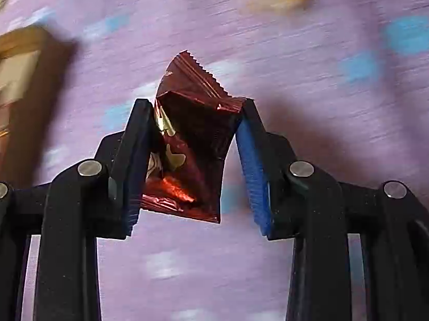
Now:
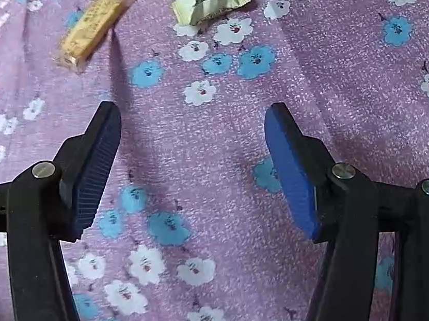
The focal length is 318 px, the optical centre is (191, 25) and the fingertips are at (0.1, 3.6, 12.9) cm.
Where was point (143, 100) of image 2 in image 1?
[414, 75]
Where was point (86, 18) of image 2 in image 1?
out of view
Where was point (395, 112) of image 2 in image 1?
out of view
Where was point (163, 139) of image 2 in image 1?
out of view
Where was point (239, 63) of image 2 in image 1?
out of view
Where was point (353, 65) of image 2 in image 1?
out of view
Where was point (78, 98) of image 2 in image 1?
[307, 62]
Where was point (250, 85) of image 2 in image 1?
out of view
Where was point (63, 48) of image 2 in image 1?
out of view
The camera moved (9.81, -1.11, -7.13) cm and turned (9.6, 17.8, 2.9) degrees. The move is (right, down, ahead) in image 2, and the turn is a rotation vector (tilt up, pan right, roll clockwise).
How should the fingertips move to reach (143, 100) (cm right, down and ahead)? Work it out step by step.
Match in image 1: (414, 75)
Lens distortion: too large to triangulate
Estimated depth ≈ 21.2 cm
Right of the camera ≈ -3.3 cm
Down from the camera ≈ 5.2 cm
From the fingertips = (right, down, depth) - fingertips = (-3.3, 5.2, 21.2) - (0.1, 3.6, 12.9) = (-3.4, 1.6, 8.3) cm
Would closing now pinch that exact spot? no
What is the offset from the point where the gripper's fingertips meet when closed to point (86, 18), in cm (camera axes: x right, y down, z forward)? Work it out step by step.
Match in image 1: out of view, so can't triangulate
Estimated depth ≈ 28.2 cm
Right of the camera ≈ -9.7 cm
Down from the camera ≈ -0.7 cm
From the fingertips = (right, down, depth) - fingertips = (-9.7, -0.7, 28.2) - (0.1, 3.6, 12.9) = (-9.8, -4.3, 15.3) cm
Would closing now pinch that exact spot? no
